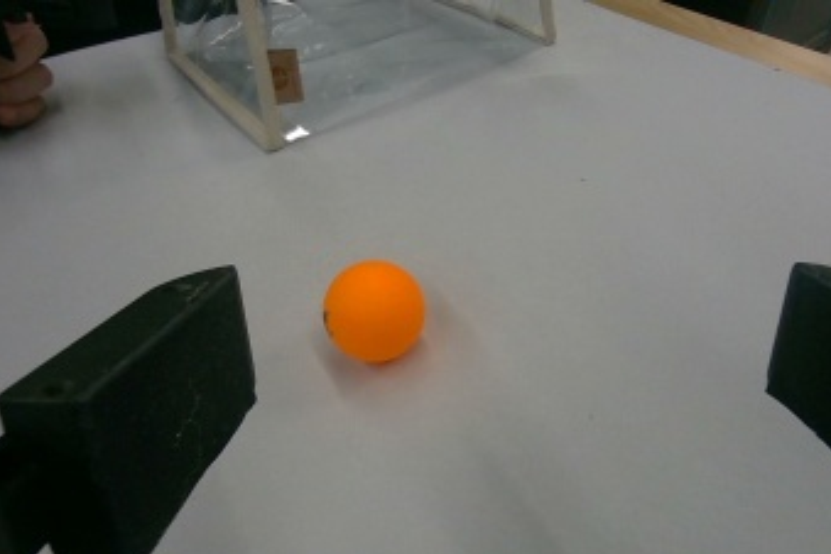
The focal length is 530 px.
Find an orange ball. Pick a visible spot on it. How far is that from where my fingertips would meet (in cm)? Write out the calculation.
Where the fingertips would meet: pixel (514, 324), depth ≈ 11.2 cm
Orange ball: pixel (373, 314), depth ≈ 19.8 cm
Forward = object depth - fingertip depth = 19.8 - 11.2 = 8.6 cm
Right of the fingertips ≈ -4.5 cm
Down from the fingertips ≈ 0.1 cm
Distance = √(forward² + right² + down²) = √(8.6² + (-4.5)² + 0.1²) = 9.7 cm
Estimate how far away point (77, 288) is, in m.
0.261
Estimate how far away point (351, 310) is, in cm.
19.9
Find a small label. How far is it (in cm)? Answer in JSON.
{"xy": [283, 60], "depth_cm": 31.5}
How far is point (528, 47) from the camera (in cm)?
43.1
